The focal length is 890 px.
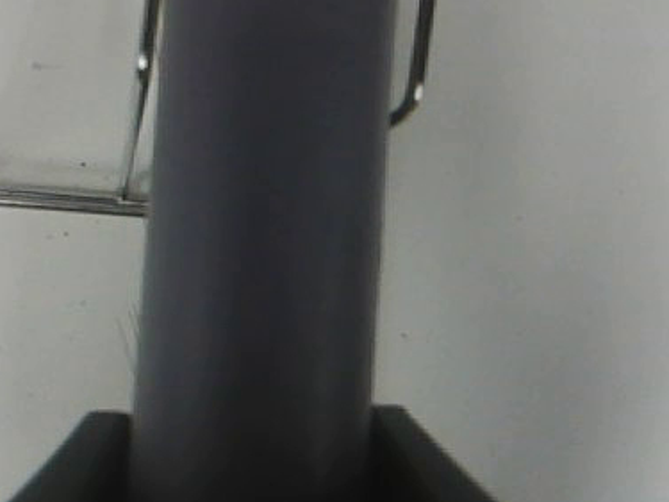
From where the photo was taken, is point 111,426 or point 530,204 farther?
point 530,204

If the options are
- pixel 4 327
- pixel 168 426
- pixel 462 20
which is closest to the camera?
pixel 168 426

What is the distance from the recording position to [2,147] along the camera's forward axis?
0.217m

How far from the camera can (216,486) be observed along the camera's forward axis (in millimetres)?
97

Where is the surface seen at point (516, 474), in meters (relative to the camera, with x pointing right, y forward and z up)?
(0.049, 0.250, -0.060)

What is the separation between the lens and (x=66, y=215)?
22.1 centimetres

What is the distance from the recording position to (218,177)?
9.8 centimetres

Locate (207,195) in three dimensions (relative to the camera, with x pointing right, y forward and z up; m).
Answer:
(-0.014, 0.098, 0.006)

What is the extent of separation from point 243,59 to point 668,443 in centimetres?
20.7

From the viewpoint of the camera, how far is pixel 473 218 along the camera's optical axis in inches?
9.86

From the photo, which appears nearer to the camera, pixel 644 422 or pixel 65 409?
pixel 65 409

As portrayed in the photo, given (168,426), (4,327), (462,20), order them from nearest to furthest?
(168,426) → (4,327) → (462,20)

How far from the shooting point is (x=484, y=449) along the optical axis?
248 millimetres

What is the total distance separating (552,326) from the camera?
255mm

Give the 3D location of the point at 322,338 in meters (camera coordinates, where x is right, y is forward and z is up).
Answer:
(-0.001, 0.101, -0.010)

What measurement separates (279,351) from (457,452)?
0.159 meters

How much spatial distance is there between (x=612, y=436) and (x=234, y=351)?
18.7 centimetres

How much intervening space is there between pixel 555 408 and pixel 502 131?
7.7 centimetres

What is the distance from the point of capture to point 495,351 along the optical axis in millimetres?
250

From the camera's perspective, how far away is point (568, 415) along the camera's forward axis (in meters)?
0.255

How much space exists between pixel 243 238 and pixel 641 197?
19.2 centimetres

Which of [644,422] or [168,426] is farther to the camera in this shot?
[644,422]

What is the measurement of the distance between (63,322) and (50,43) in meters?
0.071
